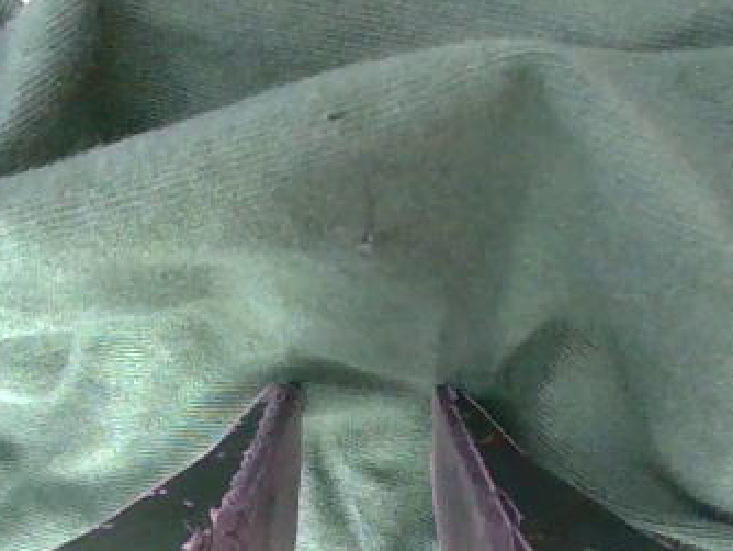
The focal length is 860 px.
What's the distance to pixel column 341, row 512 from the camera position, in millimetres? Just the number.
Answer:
153
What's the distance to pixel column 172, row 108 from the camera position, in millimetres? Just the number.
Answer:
125
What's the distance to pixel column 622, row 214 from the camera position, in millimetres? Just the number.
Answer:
105
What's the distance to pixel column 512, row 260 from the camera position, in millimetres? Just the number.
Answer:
120
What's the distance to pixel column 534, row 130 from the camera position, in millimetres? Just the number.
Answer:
108
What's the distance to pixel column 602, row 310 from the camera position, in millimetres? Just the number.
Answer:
115
